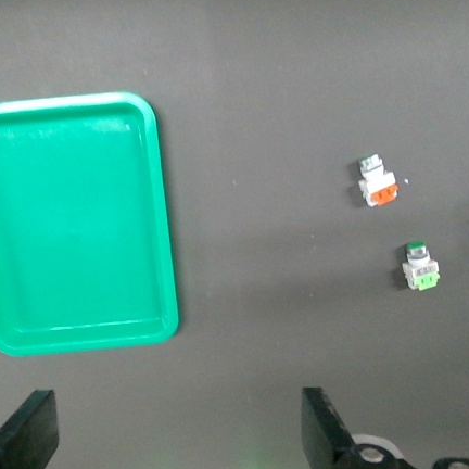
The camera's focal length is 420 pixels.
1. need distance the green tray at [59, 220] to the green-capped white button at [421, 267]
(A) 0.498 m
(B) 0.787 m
(A)
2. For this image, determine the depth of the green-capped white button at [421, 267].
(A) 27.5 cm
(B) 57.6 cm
(B)
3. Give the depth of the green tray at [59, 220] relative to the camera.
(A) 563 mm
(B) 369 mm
(A)
